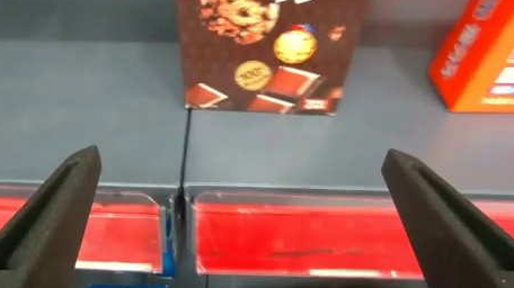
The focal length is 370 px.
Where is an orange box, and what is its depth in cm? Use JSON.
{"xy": [513, 36], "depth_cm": 19.5}
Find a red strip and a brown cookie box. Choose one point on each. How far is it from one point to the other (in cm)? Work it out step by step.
Red strip: pixel (310, 239), depth ≈ 19.5 cm
Brown cookie box: pixel (265, 36), depth ≈ 19.3 cm
Offset in the image plane ≈ 10.9 cm
Depth offset = 19.5 - 19.3 = 0.2 cm
Straight-line distance = √(offset in the image plane² + depth offset²) = √(10.9² + 0.2²) = 10.9 cm
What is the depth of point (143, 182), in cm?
20.0
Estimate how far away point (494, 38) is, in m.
0.20
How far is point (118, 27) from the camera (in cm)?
29.2
